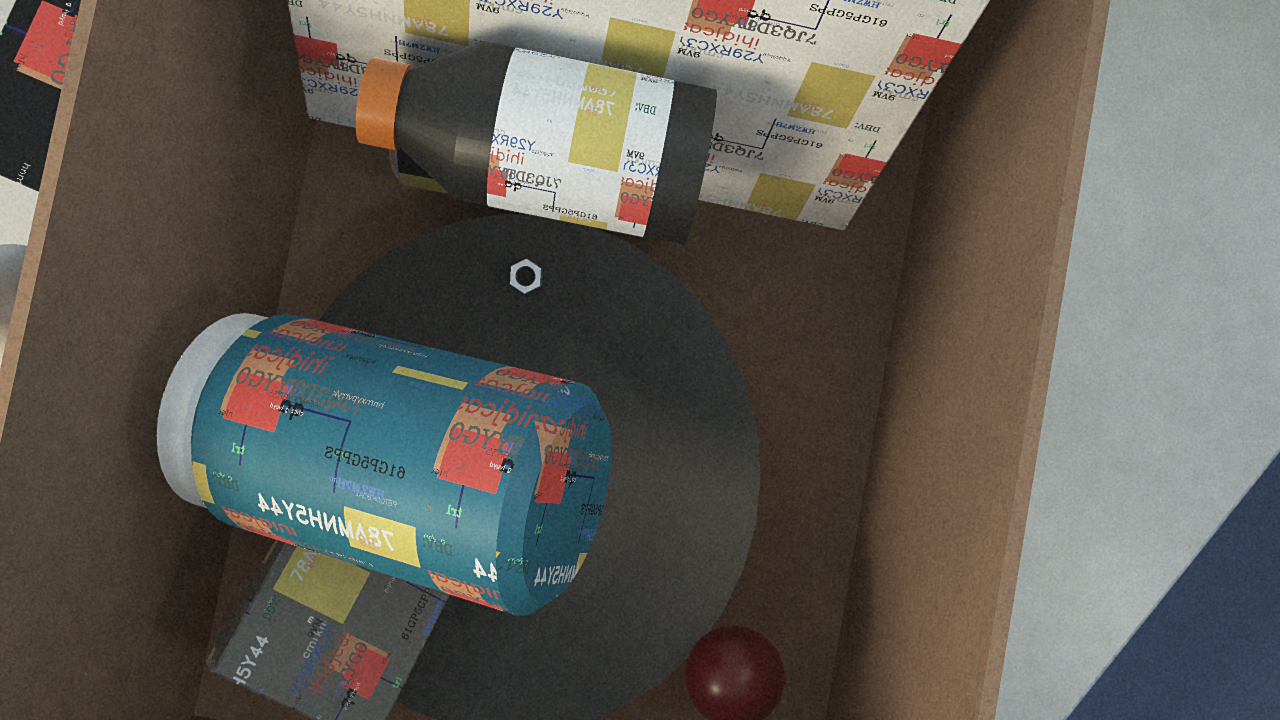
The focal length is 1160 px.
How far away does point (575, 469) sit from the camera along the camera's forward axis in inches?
15.12

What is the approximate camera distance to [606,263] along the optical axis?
0.494 metres

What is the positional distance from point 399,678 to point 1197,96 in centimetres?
45.9

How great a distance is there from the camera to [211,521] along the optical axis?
0.520 meters

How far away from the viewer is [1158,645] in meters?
0.913

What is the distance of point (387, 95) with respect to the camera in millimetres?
392

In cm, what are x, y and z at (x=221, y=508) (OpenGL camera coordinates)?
(-14.4, -5.1, -39.9)

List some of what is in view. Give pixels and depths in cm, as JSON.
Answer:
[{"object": "bottle", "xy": [547, 135], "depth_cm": 38.2}, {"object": "ball", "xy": [734, 675], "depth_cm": 44.1}]

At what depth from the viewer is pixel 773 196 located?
47.3 centimetres

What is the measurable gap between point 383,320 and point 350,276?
0.166ft

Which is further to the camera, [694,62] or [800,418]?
[800,418]

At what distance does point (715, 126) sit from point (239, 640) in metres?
0.263

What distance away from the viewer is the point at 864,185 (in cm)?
45.7

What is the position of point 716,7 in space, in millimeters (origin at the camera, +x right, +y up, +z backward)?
(25, 115, -379)

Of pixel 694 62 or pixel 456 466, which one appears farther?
pixel 694 62

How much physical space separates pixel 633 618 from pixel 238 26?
11.18 inches

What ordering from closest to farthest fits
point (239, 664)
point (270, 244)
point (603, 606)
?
point (239, 664)
point (603, 606)
point (270, 244)

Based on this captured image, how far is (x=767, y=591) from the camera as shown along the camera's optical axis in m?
0.548
